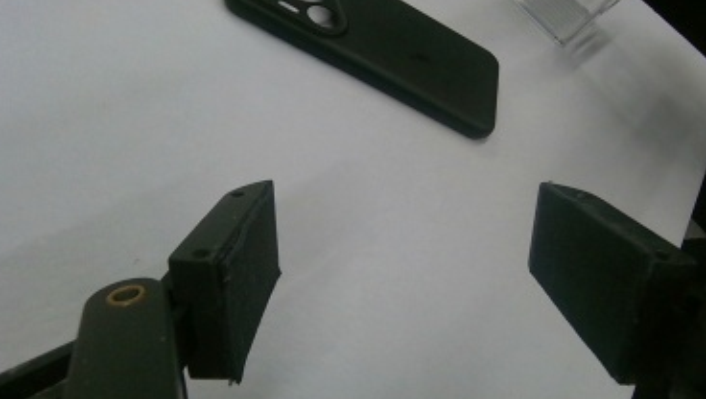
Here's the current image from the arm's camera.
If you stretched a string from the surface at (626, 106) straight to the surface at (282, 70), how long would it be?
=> 11.4 inches
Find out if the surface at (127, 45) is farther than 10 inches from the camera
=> nope
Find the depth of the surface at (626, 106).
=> 13.2 inches
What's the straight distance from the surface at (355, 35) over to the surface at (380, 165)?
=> 3.1 inches
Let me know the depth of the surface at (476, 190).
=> 8.7 inches
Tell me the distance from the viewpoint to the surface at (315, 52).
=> 8.7 inches
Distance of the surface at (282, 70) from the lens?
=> 8.3 inches
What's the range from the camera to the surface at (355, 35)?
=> 9.0 inches
